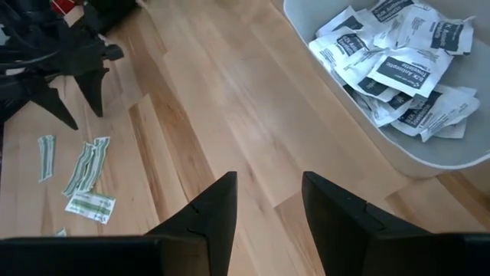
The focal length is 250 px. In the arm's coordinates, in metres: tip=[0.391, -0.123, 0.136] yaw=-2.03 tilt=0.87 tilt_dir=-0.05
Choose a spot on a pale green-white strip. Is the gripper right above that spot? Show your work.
Pale green-white strip: pixel (94, 169)
Spot straight below the gripper: (328, 215)
Error right in the picture ≈ -0.331 m
Error up in the picture ≈ 0.081 m
Picture right, in the arm's axes = (cos(yaw), sin(yaw)) = (cos(-2.03), sin(-2.03)) = (-0.443, -0.896)
Picture up, in the arm's axes = (-sin(yaw), cos(yaw)) = (0.896, -0.443)
Move = error right × picture right + error up × picture up = -0.331 × (-0.443, -0.896) + 0.081 × (0.896, -0.443) = (0.219, 0.261) m
Target = tip + move = (0.391, -0.123) + (0.219, 0.261) = (0.610, 0.138) m
Distance to move = √(0.219² + 0.261²) = 0.341 m
Lined up (within 0.02 m)? 0.341 ≥ 0.02, so no
